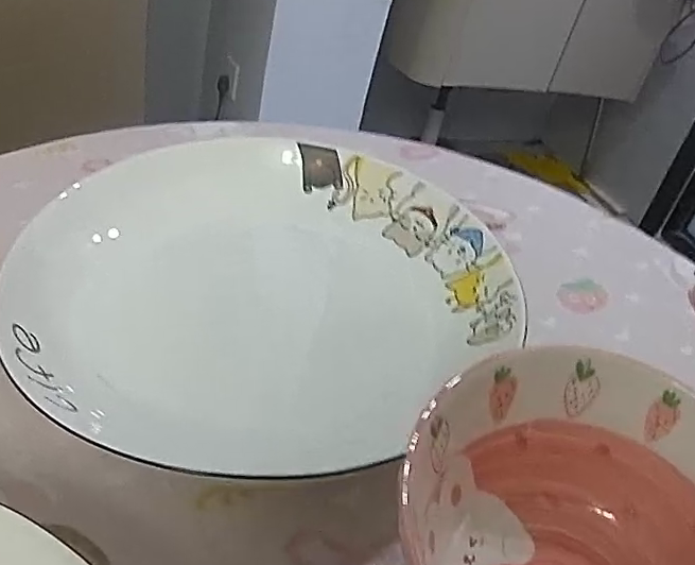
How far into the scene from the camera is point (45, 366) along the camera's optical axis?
0.686ft

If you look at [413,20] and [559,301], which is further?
[413,20]

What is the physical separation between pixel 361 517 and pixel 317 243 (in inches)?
5.72

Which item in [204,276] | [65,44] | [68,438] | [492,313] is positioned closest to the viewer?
[68,438]

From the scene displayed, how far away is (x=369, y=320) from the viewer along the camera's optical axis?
0.901 feet

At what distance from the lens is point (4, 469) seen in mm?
196

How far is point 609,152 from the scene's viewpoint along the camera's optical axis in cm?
203.2

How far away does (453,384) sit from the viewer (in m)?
0.165

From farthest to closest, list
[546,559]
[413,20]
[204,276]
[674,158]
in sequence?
1. [674,158]
2. [413,20]
3. [204,276]
4. [546,559]

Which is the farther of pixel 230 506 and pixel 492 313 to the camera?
pixel 492 313

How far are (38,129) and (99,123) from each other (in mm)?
110

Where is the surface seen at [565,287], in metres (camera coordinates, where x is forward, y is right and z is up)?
(0.321, 0.110, 0.000)

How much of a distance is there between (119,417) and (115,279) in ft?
0.270

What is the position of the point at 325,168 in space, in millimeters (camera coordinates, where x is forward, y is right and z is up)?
(324, -12, 57)

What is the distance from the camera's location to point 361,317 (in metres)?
0.275

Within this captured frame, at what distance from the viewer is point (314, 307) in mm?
278

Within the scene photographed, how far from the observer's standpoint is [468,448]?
178 millimetres

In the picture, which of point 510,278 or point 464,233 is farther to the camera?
point 464,233

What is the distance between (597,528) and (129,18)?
3.493 feet

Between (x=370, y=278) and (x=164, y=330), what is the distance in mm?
94

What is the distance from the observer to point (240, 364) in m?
0.245

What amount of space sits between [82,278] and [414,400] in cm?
14.9

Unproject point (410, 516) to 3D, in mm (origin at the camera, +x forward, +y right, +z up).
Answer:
(136, 13, -51)
